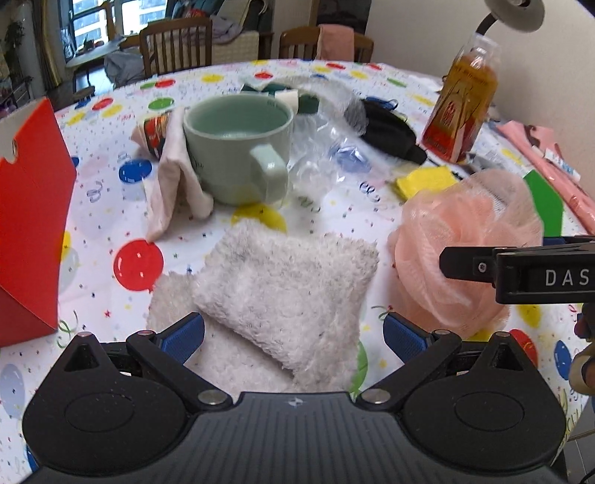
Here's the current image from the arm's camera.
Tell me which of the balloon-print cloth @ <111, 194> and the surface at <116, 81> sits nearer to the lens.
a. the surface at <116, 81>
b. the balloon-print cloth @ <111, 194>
b
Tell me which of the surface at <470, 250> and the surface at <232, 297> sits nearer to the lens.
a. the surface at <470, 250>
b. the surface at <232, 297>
a
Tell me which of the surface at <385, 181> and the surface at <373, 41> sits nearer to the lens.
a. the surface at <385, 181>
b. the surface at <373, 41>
a
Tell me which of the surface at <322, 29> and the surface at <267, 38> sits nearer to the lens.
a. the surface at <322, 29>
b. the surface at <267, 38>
a
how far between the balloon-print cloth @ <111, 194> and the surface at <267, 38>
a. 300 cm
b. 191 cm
b
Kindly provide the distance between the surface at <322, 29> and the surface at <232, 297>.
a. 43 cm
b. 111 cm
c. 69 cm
b
